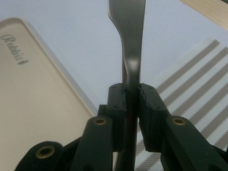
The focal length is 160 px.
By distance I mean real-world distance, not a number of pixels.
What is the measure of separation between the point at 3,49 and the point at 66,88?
6.64 inches

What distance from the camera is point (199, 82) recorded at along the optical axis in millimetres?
254

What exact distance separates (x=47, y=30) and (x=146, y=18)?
0.21 metres

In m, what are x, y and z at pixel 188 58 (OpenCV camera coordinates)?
(0.133, -0.049, 0.277)

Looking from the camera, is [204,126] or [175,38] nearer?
[204,126]

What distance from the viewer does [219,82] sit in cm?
25.0

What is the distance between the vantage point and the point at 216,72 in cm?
25.9

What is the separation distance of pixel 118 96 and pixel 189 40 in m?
0.27

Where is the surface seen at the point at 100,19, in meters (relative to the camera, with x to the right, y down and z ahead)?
(-0.029, -0.143, 0.337)

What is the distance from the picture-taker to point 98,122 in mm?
72

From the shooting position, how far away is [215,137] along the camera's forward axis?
0.706 ft

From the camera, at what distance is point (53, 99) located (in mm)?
259

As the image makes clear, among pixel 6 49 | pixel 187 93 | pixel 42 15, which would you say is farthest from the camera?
pixel 42 15

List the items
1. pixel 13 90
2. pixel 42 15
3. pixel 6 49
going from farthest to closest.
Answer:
pixel 42 15 > pixel 6 49 > pixel 13 90

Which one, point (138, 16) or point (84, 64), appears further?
point (84, 64)

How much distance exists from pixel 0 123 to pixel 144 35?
0.29 m

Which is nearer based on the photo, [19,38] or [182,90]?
[182,90]

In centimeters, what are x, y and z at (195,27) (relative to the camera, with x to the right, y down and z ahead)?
(16.2, -11.4, 30.5)

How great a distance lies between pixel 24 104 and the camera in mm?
259

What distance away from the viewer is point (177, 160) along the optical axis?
2.38 inches

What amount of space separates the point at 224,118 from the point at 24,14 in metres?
0.45

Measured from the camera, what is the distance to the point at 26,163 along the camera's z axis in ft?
0.17

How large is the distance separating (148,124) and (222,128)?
0.20 m
